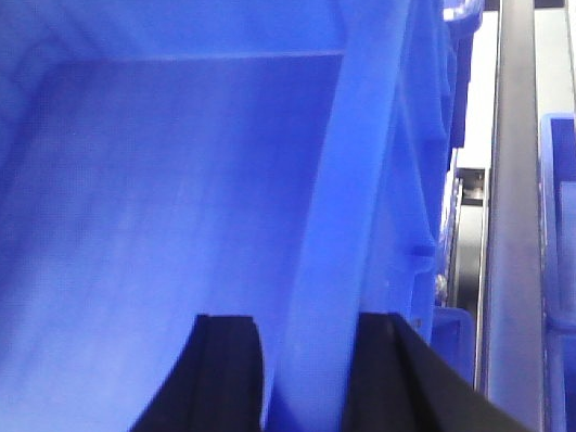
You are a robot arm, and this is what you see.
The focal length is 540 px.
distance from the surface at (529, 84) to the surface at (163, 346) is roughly 42.7 centimeters
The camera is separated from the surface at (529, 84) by 51.9 centimeters.
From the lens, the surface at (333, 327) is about 10.9 centimeters away.
